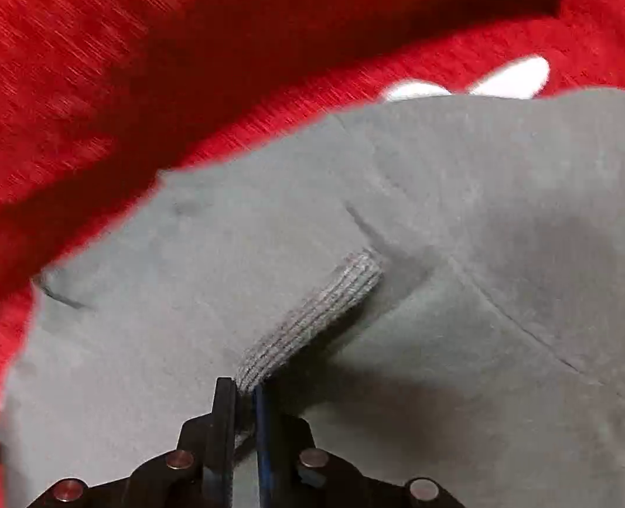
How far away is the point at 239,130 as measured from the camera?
0.212m

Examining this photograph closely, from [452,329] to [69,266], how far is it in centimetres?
25.7

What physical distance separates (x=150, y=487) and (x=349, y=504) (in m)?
0.039

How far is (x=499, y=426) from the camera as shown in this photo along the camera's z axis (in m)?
0.114

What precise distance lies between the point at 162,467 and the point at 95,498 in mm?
17

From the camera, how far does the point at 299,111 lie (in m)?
0.212

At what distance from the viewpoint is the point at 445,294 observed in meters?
0.131

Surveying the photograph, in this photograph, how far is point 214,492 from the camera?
58 millimetres

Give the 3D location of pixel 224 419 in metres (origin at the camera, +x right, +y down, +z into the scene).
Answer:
(-0.022, 0.042, 0.082)

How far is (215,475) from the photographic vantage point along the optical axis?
0.205 feet

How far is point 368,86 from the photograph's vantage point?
0.687ft

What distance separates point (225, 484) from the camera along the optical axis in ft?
0.201

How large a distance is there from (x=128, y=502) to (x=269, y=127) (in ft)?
0.690

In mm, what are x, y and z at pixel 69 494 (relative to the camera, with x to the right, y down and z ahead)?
(-46, 47, 46)

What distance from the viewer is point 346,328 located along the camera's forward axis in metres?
0.145

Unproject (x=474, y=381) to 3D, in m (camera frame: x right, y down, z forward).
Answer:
(0.063, 0.045, 0.119)

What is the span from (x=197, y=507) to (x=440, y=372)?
10.0cm

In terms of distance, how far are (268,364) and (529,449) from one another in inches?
4.60
